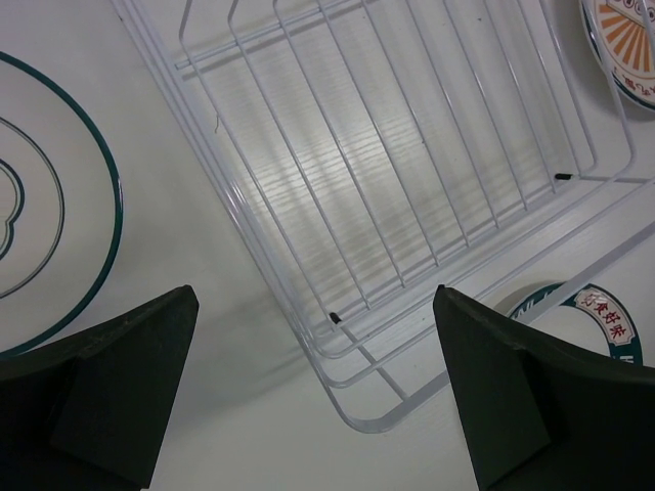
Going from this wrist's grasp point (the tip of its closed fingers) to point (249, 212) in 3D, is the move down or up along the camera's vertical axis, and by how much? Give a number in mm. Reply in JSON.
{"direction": "up", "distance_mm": 41}

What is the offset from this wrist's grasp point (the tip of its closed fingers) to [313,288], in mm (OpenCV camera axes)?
(-6, 12, 134)

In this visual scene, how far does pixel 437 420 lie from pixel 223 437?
16.7 cm

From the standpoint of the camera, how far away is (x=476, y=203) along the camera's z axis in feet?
1.055

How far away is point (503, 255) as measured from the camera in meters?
0.331

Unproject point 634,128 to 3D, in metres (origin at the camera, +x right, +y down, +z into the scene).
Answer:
(0.279, -0.108, 0.365)

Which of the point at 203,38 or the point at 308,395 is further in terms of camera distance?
the point at 308,395

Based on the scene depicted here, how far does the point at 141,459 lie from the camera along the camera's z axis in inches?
4.18

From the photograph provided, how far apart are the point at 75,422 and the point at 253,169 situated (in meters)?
0.211

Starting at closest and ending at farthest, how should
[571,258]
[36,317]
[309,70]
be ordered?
1. [36,317]
2. [309,70]
3. [571,258]

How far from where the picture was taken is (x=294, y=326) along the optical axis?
28.4 centimetres

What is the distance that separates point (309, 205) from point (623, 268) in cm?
30.6

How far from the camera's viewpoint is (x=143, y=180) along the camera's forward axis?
252 mm

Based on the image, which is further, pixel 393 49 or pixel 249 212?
pixel 393 49

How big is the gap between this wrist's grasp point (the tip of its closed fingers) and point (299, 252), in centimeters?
13.6

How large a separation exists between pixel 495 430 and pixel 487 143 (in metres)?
0.273

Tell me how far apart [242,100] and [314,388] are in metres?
0.207

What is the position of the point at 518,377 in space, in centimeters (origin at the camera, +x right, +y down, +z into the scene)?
(3.9, 2.8, 8.3)

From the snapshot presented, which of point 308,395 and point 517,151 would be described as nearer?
point 308,395

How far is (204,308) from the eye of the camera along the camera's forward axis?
266 millimetres

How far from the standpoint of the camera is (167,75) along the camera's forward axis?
25.3cm

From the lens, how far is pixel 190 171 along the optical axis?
260mm

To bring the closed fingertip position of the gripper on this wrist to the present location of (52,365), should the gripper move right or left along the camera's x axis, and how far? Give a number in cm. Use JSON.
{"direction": "left", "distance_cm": 4.7}

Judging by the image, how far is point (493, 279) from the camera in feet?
1.081

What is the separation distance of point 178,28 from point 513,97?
0.846 ft

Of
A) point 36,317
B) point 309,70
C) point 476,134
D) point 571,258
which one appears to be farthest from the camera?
point 571,258

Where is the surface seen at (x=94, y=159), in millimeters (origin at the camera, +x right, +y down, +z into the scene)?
(-145, -53, 244)
